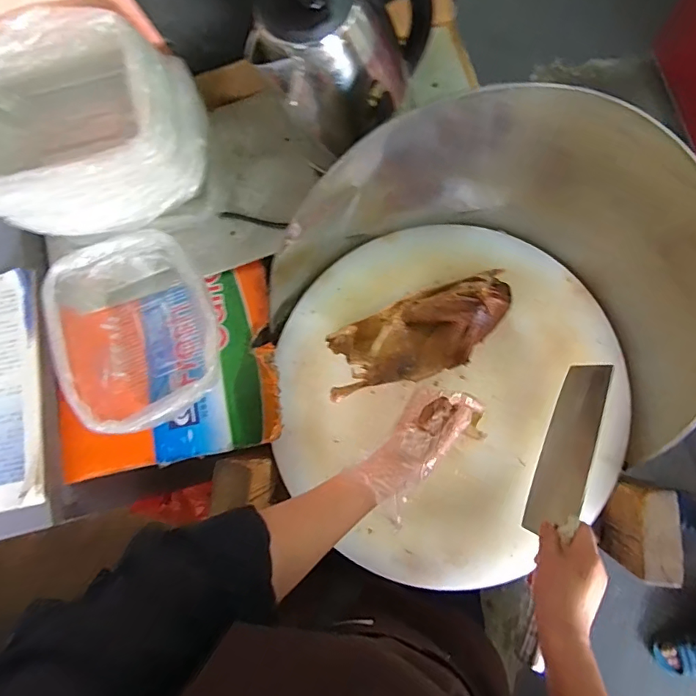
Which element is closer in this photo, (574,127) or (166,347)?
(574,127)

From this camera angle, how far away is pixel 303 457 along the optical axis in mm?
634

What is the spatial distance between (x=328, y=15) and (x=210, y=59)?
276 mm

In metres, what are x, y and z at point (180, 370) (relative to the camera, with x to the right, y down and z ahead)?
(-0.209, 0.027, 0.645)

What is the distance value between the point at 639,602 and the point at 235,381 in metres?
1.28

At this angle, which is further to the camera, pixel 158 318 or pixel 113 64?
pixel 158 318

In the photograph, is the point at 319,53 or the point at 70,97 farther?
the point at 70,97

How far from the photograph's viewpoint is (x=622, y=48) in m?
1.90

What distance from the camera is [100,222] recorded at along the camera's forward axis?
0.60 metres

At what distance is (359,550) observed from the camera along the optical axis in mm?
597

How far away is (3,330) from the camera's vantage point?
2.176ft

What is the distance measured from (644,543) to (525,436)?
17.7cm

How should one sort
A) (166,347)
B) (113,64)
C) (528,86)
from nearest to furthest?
(528,86), (113,64), (166,347)

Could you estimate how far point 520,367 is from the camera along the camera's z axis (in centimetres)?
60.5

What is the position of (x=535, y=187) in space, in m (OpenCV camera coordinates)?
(0.218, -0.185, 0.507)

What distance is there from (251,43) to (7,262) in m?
0.47

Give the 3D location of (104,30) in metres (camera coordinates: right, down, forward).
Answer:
(-0.251, -0.338, 0.533)

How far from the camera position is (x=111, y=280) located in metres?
0.66

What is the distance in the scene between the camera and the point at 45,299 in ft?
2.06

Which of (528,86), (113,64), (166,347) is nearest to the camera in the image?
(528,86)

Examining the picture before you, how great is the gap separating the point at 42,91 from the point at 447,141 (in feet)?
1.53

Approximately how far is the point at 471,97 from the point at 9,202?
0.48 meters

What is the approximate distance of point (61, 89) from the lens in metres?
0.58
